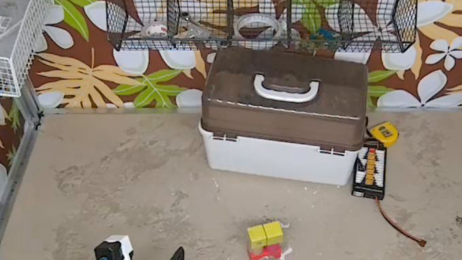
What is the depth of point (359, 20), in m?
1.018
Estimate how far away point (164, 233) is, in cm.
101.6
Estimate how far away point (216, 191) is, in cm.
107.9
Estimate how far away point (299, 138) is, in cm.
96.6
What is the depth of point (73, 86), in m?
1.222
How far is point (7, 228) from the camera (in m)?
1.031
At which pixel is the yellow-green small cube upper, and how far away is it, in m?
(273, 232), 0.919 m
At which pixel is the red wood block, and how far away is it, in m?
(268, 250), 0.949 m
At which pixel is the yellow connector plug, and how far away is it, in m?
(385, 132), 1.160 m
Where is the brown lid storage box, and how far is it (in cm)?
(294, 116), 93.5 cm
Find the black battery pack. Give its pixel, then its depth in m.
(368, 168), 1.098 m
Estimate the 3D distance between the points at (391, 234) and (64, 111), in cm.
83.4
